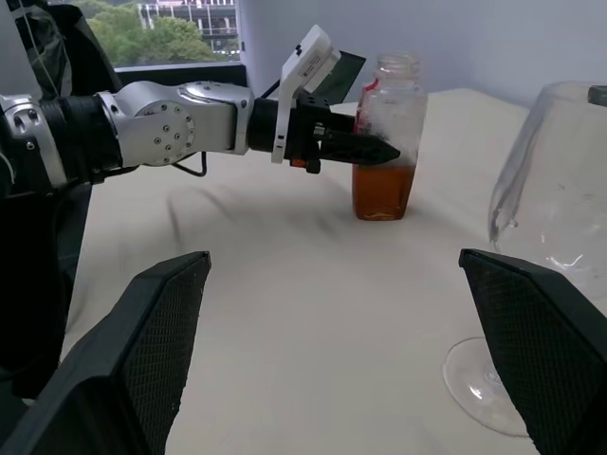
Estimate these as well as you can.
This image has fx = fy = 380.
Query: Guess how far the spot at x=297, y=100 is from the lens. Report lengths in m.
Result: 0.336 m
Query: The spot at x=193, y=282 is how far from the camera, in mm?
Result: 90 mm
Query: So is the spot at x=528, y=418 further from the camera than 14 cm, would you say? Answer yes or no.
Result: no
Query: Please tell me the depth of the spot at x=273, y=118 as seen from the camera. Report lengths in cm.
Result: 34.3 cm
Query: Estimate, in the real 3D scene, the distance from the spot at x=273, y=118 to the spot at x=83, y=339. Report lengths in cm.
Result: 30.5 cm
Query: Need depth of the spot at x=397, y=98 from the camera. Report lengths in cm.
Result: 32.9 cm
